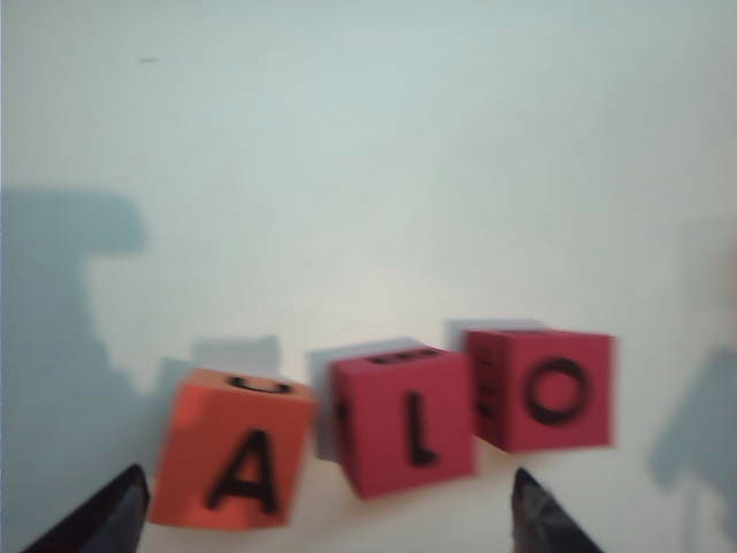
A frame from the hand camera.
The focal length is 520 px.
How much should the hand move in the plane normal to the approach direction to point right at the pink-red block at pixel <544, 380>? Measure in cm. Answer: It's 7.8 centimeters right and 6.6 centimeters down in the gripper's frame.
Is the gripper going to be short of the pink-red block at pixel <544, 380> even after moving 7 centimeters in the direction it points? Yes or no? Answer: Yes.
